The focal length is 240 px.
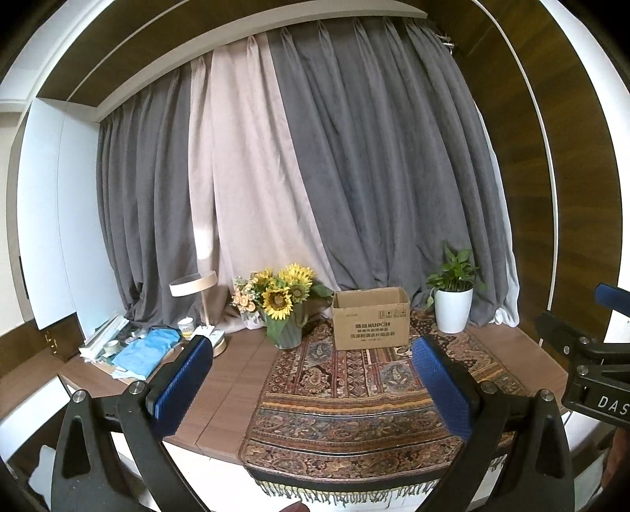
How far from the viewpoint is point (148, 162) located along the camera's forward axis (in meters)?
0.798

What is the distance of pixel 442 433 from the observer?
33.9cm

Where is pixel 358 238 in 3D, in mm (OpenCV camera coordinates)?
(154, -94, 805)

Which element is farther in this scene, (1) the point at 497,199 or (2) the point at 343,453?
(1) the point at 497,199

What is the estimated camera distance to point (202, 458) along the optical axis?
1.196 ft

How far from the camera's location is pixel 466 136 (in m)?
0.574

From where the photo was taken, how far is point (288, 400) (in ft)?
1.727

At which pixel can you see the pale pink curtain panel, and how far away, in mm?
(240, 189), 812 mm

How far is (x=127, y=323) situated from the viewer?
0.897 metres

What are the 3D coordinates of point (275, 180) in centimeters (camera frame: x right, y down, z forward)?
(-12.6, -29.6, 78.7)

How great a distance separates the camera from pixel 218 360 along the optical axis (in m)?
0.737

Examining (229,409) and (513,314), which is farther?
(513,314)

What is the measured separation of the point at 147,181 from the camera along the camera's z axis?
81.4 centimetres

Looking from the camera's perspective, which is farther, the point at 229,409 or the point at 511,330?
the point at 511,330

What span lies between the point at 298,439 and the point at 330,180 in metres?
0.734

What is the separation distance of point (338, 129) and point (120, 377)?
115.7cm

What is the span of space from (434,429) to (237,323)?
0.834 metres

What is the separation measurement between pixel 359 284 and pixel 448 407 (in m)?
0.809
